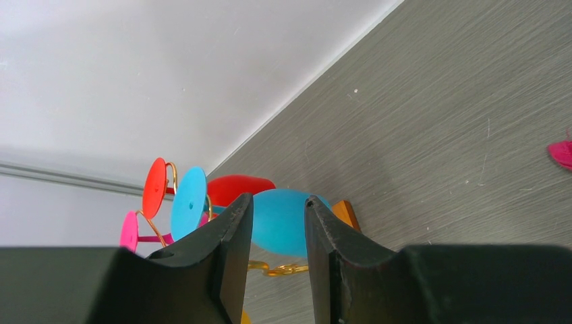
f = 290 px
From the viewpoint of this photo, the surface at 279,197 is 32 cm away.
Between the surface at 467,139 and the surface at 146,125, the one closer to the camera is the surface at 467,139.
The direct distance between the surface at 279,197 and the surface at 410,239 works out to 25 cm.
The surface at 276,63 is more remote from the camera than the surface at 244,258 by 56 cm.
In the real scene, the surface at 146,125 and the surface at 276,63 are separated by 38 cm, point to point.
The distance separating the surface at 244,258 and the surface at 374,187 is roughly 44 cm.
